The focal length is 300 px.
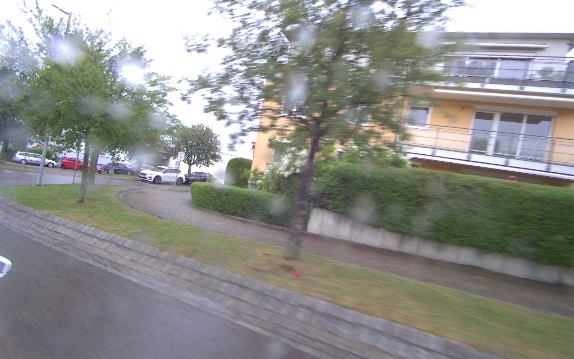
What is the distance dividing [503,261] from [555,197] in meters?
1.93

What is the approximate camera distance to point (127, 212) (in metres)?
8.64

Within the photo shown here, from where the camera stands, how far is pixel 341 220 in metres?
9.50

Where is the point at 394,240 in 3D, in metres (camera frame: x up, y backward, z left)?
(-1.51, -8.76, -3.15)

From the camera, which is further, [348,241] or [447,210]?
[348,241]

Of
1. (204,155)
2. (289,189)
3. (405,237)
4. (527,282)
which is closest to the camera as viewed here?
(527,282)

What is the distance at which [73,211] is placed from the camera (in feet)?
24.7

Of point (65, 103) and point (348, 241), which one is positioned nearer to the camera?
point (65, 103)

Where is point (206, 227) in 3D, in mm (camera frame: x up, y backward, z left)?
(-1156, -8966, 2488)

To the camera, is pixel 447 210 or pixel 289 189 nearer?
pixel 447 210

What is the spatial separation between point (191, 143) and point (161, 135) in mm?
27522

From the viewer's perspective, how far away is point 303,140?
659 cm

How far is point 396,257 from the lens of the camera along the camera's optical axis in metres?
7.92

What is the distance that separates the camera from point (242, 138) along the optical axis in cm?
468

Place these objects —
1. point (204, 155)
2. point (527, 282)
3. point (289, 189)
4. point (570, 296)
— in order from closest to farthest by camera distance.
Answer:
point (570, 296), point (527, 282), point (289, 189), point (204, 155)

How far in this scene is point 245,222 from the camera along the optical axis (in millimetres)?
10624

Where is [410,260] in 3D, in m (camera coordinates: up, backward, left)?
(-1.86, -7.80, -3.24)

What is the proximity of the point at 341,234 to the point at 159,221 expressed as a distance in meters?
5.43

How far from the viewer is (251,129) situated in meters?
4.95

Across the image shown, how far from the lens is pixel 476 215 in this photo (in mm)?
7317

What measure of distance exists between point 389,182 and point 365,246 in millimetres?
1987

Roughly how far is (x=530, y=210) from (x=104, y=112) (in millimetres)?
10618

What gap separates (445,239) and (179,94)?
7.22 m
